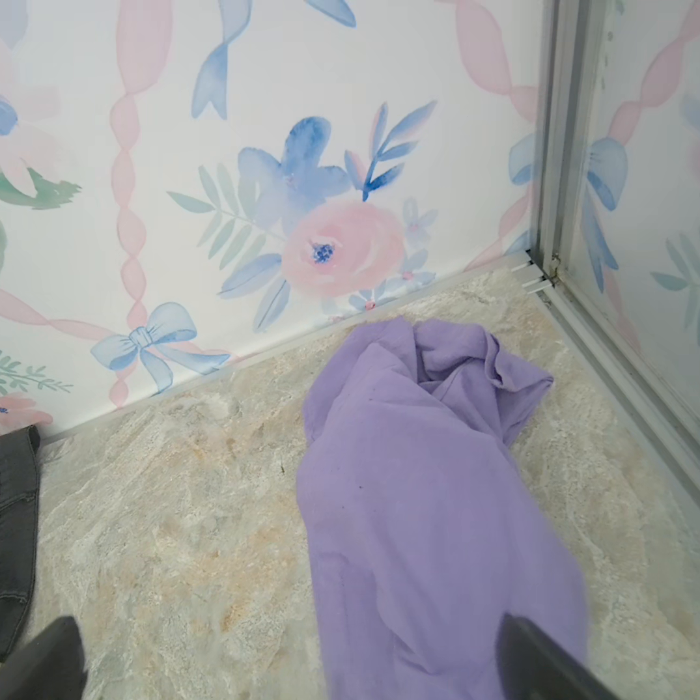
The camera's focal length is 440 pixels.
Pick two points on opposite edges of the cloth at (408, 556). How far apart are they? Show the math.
Real size ≈ 20.2 cm
Edges: (311, 571), (555, 535)
Size in the image = √((555 − 311)² + (571 − 535)²) = 247 px
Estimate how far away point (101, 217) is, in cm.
45.5
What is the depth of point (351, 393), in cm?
43.3
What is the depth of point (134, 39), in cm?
35.8
